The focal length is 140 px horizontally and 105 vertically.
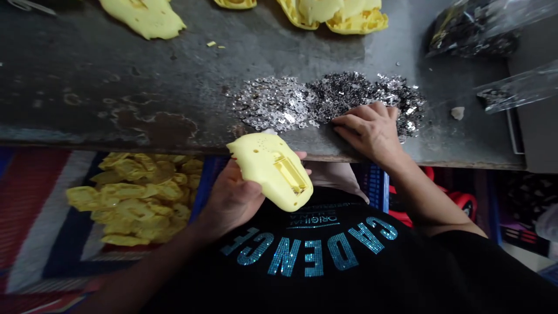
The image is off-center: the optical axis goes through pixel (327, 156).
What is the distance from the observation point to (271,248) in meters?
0.142

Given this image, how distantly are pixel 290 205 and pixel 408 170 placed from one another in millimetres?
185

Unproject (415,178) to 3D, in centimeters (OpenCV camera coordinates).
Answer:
(13.9, 4.7, 22.2)

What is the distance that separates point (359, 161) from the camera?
0.833ft

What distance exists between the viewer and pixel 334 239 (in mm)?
153

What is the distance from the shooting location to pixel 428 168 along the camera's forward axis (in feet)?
2.294

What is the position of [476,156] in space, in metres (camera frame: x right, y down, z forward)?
(0.347, 0.002, 0.329)

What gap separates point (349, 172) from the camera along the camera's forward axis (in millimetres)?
417

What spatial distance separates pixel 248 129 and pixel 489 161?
52.9 centimetres

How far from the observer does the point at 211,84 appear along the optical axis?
22.1 cm

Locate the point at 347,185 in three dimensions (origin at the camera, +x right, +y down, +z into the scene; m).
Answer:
(0.053, 0.107, 0.375)

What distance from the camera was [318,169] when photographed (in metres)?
0.400

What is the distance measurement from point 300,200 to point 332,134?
0.508 ft

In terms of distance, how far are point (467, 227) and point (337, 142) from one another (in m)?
0.262

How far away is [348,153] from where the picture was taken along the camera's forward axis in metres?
0.253

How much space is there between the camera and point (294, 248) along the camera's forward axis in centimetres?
14.6

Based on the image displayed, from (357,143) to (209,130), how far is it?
0.747 ft

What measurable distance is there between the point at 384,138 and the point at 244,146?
0.561 feet
